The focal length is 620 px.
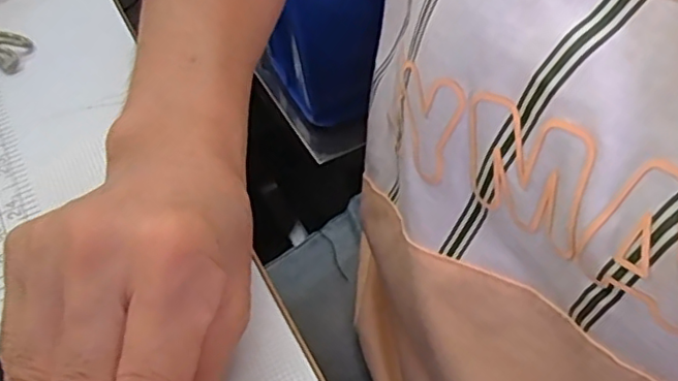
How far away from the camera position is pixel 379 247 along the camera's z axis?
1.001ft

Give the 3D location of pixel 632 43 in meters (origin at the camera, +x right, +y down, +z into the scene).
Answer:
(0.078, -0.039, 0.171)

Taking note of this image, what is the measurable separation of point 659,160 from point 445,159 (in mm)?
77

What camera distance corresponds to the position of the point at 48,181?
253 millimetres

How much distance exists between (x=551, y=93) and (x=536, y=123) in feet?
0.034

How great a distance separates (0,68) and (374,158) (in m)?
0.184

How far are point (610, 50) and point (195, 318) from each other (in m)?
0.132

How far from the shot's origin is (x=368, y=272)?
1.293 ft

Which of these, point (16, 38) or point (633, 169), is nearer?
point (633, 169)

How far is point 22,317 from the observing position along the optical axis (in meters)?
0.165

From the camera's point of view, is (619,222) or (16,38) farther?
(16,38)

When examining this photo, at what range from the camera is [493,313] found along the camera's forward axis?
0.244 metres

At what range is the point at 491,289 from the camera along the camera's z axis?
240 millimetres

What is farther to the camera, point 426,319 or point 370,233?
point 370,233

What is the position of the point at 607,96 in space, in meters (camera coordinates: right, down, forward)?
(0.073, -0.025, 0.173)

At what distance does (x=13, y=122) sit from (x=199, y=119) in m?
0.110

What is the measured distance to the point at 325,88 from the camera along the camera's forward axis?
599mm

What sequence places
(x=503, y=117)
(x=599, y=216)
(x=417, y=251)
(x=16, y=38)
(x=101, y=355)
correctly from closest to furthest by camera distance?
(x=101, y=355) < (x=599, y=216) < (x=503, y=117) < (x=417, y=251) < (x=16, y=38)

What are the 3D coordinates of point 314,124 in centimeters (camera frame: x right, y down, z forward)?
(-2.4, -6.2, 59.9)

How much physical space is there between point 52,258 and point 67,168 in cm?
10.9

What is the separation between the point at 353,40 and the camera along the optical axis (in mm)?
605

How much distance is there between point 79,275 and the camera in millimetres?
156

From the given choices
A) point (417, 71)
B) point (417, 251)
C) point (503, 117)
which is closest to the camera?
point (503, 117)
